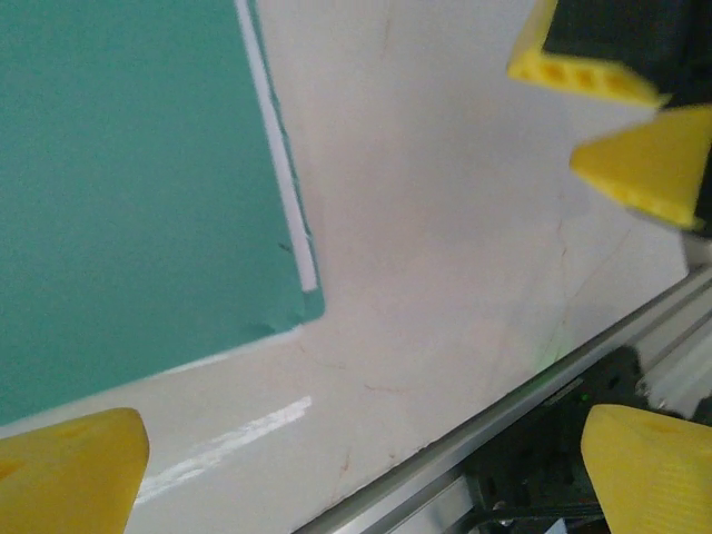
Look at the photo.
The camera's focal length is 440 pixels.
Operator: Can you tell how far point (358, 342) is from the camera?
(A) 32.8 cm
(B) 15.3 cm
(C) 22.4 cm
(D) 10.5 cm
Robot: C
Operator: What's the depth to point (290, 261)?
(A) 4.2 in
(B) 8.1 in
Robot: B
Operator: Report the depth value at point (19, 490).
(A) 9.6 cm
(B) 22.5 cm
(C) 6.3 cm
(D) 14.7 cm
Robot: C
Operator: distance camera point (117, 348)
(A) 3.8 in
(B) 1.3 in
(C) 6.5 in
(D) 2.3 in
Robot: C
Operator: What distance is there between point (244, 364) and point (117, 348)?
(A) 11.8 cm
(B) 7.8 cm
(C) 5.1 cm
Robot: C
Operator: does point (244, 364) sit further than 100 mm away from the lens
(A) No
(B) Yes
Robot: B
